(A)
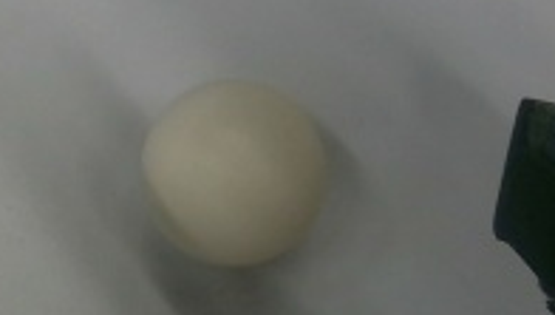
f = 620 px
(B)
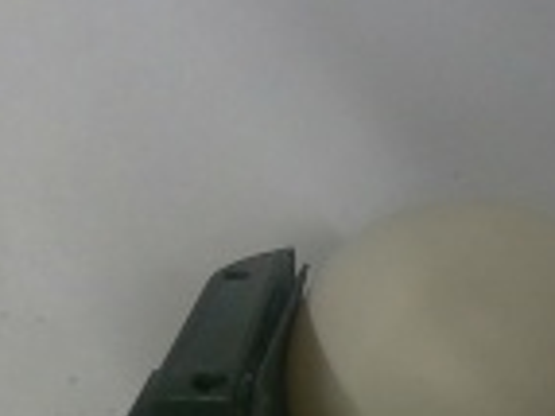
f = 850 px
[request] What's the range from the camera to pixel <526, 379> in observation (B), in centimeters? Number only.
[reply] 6.8
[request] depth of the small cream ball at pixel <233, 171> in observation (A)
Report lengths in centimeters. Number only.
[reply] 12.4
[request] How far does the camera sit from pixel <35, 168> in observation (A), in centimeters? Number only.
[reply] 15.6
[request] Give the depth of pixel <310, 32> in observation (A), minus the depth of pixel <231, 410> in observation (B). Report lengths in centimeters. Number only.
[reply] 10.5
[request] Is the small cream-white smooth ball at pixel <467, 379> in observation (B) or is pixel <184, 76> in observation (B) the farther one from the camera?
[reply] pixel <184, 76> in observation (B)
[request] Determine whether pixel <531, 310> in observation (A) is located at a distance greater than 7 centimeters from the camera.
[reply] yes
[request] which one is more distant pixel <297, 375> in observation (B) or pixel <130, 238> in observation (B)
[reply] pixel <130, 238> in observation (B)
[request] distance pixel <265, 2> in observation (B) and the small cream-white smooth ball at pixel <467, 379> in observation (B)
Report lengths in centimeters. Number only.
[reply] 8.3
